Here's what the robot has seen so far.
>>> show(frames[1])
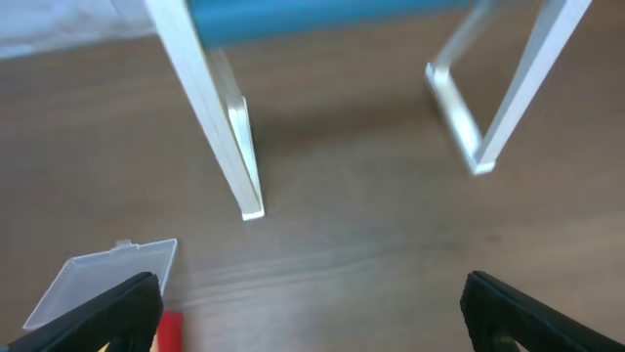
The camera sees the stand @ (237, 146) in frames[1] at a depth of 11.2 inches.
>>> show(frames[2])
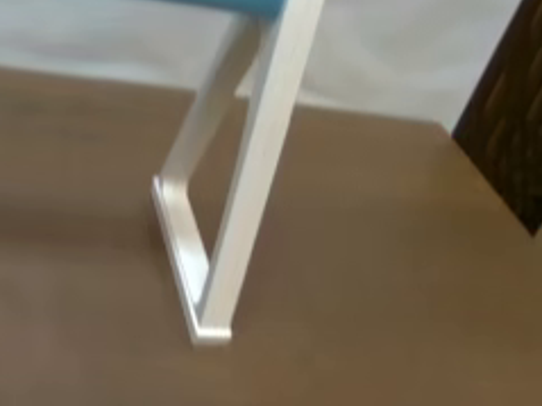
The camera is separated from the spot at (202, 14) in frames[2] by 28.9 inches.
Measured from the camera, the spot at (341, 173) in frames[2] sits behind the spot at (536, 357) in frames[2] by 4.9 inches.
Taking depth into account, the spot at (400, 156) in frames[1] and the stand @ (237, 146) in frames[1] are 8.4 inches apart.
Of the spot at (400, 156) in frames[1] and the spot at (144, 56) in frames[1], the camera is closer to the spot at (400, 156) in frames[1].
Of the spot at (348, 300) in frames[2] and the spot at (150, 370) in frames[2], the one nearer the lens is the spot at (150, 370) in frames[2].
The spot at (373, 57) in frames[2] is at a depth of 32.9 inches.
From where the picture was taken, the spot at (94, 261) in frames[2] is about 20.6 inches away.
